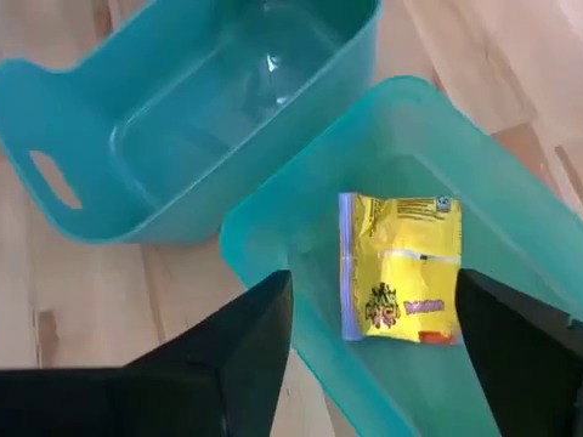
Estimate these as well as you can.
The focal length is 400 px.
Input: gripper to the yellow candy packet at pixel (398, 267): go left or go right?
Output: The yellow candy packet at pixel (398, 267) lies to the gripper's right.
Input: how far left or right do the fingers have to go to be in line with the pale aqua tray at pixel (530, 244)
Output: The lateral move that lines the hand up with the pale aqua tray at pixel (530, 244) is 3.5 inches right.
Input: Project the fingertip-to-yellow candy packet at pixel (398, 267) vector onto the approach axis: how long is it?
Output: Moving straight along its axis, the tool tip reaches the level of the yellow candy packet at pixel (398, 267) after 3.6 inches.
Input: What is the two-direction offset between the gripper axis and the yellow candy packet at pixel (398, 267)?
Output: The in-plane displacement from the gripper axis to the yellow candy packet at pixel (398, 267) amounts to 0.8 inches right and 1.7 inches down.
